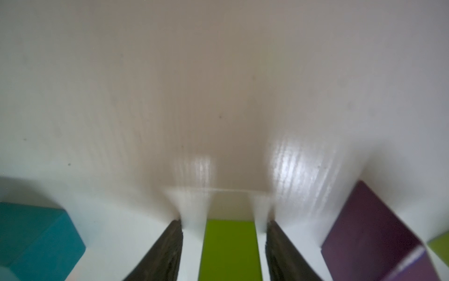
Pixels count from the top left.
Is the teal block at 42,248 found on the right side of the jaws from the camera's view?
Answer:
No
